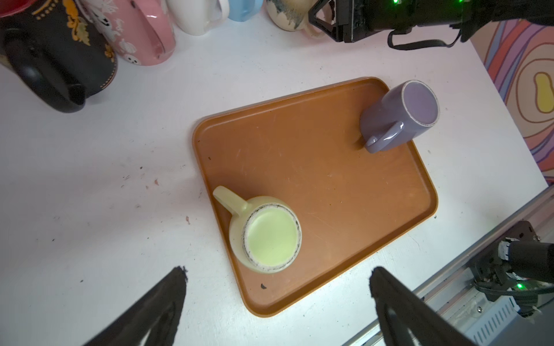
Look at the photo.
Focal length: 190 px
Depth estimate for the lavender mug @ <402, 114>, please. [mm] 284 mm
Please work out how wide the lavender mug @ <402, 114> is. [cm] 7.8 cm
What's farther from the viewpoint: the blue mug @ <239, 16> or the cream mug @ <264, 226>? The blue mug
